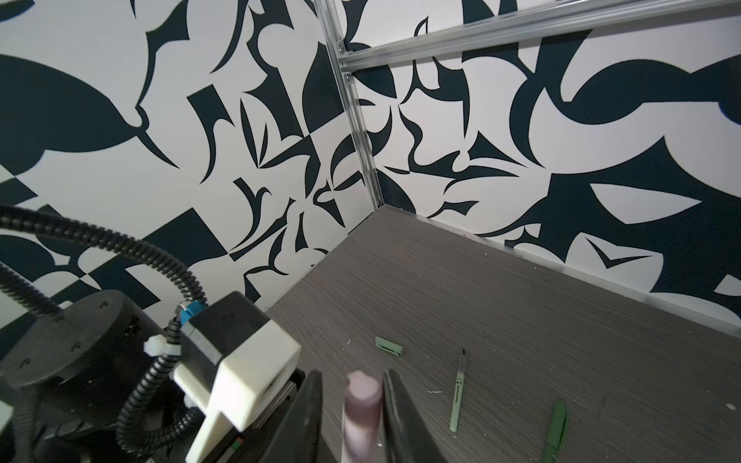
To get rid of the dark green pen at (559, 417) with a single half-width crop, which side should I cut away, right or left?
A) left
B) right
B
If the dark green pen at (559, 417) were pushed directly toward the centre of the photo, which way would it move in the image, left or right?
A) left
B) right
A
